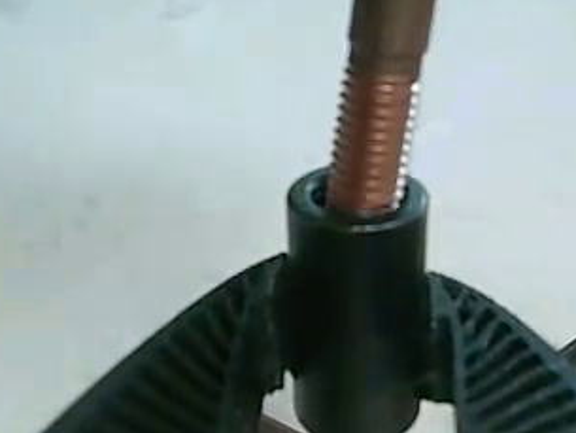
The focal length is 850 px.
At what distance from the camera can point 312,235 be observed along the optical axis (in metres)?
0.117

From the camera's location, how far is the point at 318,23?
0.402m

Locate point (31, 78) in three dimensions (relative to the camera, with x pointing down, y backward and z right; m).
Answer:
(-0.059, -0.373, -0.108)

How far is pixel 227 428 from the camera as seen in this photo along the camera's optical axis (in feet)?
0.331

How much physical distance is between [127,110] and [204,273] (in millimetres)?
95

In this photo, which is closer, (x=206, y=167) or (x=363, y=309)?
(x=363, y=309)

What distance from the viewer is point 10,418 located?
0.847 ft

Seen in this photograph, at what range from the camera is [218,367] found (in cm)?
10.9

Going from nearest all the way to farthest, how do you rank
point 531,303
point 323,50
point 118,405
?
point 118,405 < point 531,303 < point 323,50

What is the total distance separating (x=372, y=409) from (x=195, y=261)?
0.177 metres

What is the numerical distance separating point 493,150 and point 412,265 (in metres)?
0.219

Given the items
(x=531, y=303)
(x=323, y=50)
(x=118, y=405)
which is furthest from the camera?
(x=323, y=50)

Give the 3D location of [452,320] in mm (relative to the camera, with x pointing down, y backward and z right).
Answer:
(14, -116, 22)

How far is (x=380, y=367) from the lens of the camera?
0.406 ft

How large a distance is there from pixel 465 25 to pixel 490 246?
147mm

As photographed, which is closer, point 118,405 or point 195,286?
point 118,405

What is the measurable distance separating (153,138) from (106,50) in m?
0.069

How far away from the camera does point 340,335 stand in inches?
4.78

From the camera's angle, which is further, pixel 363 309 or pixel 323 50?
pixel 323 50

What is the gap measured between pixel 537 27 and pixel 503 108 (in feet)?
0.236

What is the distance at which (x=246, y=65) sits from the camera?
37.8cm

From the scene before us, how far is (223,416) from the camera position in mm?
101

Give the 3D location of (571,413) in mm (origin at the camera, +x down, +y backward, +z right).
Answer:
(22, -97, 32)
